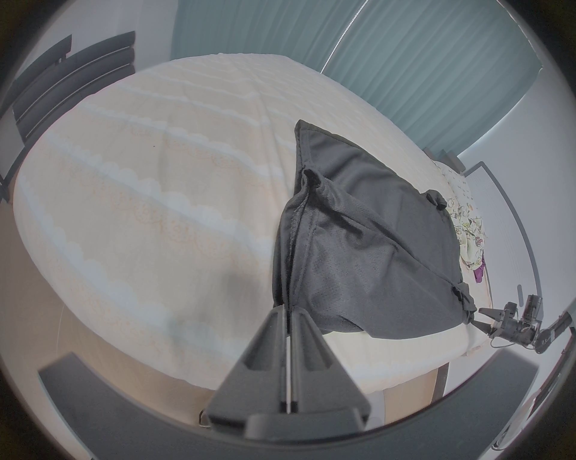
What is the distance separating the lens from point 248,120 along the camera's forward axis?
0.185 meters

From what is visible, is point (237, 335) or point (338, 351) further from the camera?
point (338, 351)

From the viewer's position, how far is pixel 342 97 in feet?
1.684

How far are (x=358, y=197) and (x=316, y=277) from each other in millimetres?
127

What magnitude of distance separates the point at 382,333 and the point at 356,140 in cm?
35.7

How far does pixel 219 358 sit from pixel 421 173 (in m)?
0.791

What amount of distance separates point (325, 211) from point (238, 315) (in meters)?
0.116

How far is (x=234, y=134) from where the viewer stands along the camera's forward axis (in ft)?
0.533

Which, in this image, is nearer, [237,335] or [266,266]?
[237,335]

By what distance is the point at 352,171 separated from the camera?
0.208 meters

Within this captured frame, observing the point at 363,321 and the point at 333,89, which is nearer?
the point at 363,321

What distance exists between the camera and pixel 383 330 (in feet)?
0.420

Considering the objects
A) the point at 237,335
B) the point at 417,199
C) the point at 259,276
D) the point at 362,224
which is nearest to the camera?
the point at 237,335

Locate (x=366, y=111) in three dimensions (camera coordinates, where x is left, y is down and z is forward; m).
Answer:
(-0.373, -0.561, 0.575)

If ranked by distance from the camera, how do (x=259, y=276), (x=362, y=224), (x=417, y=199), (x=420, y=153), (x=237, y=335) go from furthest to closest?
1. (x=420, y=153)
2. (x=417, y=199)
3. (x=362, y=224)
4. (x=259, y=276)
5. (x=237, y=335)

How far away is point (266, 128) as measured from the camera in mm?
186

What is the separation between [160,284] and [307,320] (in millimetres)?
91

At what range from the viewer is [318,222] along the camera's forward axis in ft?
0.464

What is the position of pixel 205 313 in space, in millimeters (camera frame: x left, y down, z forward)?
(51, 52, 83)

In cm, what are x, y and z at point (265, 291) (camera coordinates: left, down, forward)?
(1.6, 4.4, 10.4)

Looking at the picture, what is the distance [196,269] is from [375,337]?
0.173 meters

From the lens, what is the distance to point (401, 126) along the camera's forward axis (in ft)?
3.761

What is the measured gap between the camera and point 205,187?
12.0 cm
